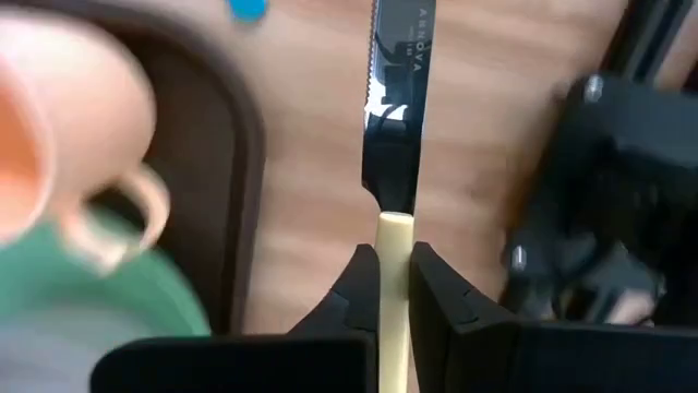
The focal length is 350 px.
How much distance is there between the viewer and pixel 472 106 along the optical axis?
217 mm

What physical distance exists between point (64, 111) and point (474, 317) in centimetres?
16.6

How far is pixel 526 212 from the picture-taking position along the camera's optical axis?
0.217 meters

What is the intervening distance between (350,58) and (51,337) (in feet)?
0.977

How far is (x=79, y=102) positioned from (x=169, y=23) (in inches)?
2.96

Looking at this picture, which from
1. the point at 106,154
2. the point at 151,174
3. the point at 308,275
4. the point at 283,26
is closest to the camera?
the point at 106,154

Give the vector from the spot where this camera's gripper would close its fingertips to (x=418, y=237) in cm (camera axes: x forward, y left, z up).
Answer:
(13.8, -3.3, -0.9)

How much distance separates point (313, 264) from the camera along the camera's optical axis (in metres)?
0.252

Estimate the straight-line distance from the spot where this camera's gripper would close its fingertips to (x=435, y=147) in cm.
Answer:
13.3

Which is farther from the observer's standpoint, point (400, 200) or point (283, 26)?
point (283, 26)

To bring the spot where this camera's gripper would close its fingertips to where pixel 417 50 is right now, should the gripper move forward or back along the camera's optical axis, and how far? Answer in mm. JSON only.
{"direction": "back", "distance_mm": 22}

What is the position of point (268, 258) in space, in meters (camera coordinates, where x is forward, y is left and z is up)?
(0.249, 0.061, -0.043)

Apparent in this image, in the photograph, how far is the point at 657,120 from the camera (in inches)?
7.48

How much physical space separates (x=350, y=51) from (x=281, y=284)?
0.538 ft

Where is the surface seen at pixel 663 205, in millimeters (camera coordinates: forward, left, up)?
(157, -137, -4)

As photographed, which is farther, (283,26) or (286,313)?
(286,313)

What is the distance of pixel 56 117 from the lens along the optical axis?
0.134 meters

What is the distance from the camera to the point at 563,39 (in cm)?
20.4

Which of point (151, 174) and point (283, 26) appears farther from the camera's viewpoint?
point (151, 174)

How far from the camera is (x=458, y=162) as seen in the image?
23.0 centimetres

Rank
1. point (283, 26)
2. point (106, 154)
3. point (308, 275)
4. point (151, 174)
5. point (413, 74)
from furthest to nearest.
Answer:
point (308, 275)
point (151, 174)
point (283, 26)
point (106, 154)
point (413, 74)

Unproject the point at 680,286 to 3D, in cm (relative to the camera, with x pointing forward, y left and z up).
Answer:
(15.4, -14.2, -3.9)

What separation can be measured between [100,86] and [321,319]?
0.167 m

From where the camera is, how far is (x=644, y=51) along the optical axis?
0.630 feet

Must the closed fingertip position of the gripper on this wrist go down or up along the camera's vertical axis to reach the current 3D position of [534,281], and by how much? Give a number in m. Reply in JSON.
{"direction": "down", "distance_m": 0.035}

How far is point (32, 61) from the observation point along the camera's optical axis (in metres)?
0.135

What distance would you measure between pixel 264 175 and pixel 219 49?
7.7 centimetres
